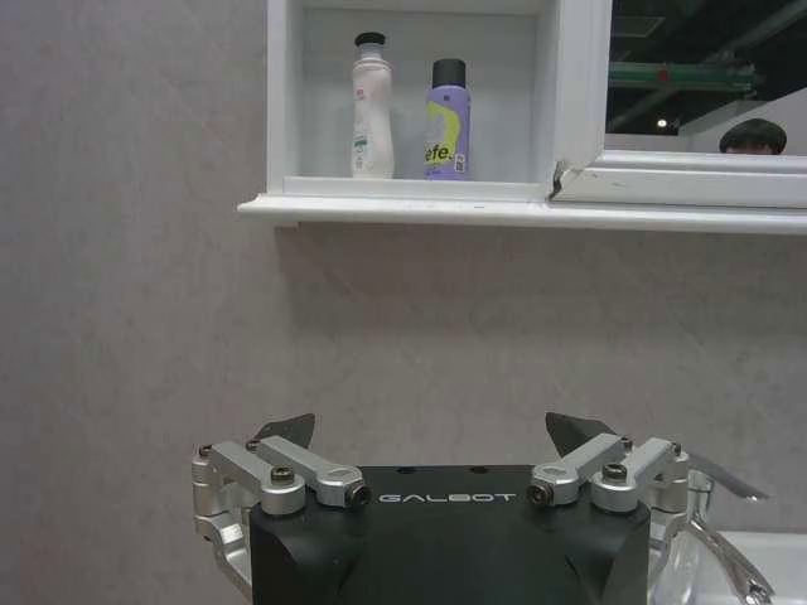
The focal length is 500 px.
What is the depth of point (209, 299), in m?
0.602
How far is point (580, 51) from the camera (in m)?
0.464
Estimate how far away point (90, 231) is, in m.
0.595
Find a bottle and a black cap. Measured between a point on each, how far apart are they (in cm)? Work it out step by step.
Bottle: pixel (373, 158), depth ≈ 50.4 cm
Black cap: pixel (449, 69), depth ≈ 49.4 cm
Offset across the image ≈ 11.5 cm
Depth offset = 50.4 - 49.4 = 1.0 cm
Distance = √(offset across the image² + depth offset²) = √(11.5² + 1.0²) = 11.5 cm
